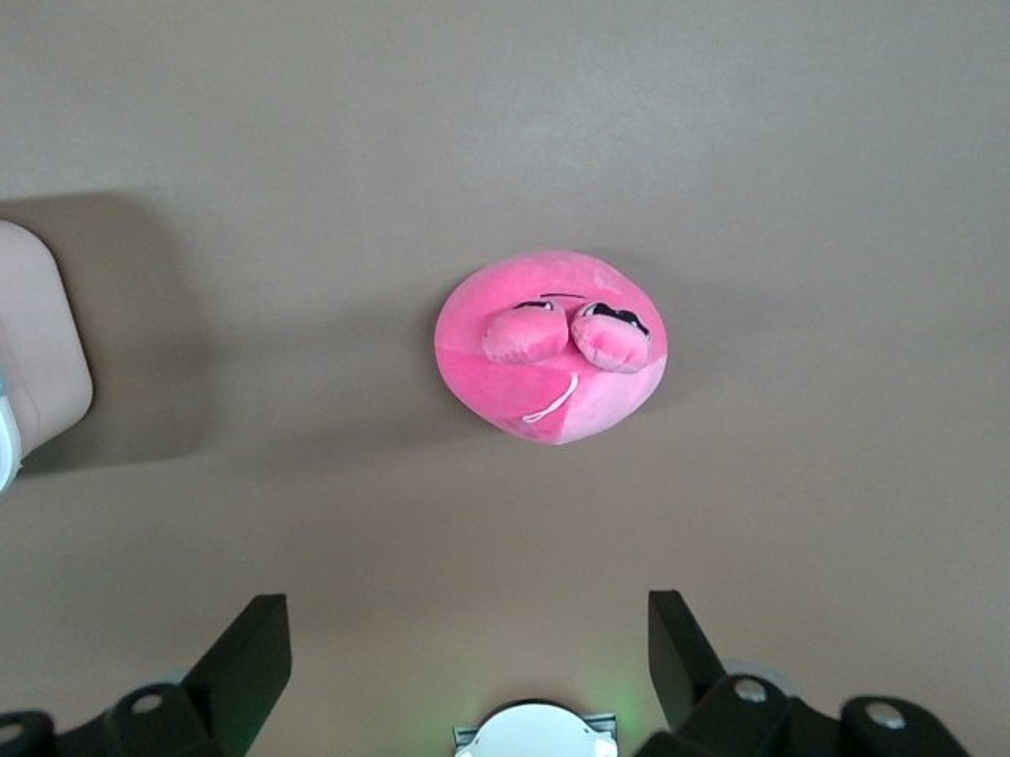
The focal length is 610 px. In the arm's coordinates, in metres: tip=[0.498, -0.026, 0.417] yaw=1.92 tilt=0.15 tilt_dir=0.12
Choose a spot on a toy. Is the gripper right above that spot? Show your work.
Toy: at (548, 343)
Spot straight below the gripper: (502, 360)
Gap right in the image: about 0.031 m
Gap up in the image: about 0.023 m
Image right, in the arm's axes = (cos(yaw), sin(yaw)) = (cos(1.92), sin(1.92)) = (-0.342, 0.940)
Image up, in the arm's axes = (-sin(yaw), cos(yaw)) = (-0.940, -0.342)
Move = gap right * image right + gap up * image up = 0.031 * (-0.342, 0.940) + 0.023 * (-0.940, -0.342) = (-0.032, 0.021) m
Goal = tip + move = (0.498, -0.026) + (-0.032, 0.021) = (0.466, -0.005) m
Distance to move = sqrt((-0.032)^2 + 0.021^2) = 0.038 m
Lined up (within 0.02 m)? 0.038 >= 0.02, so no
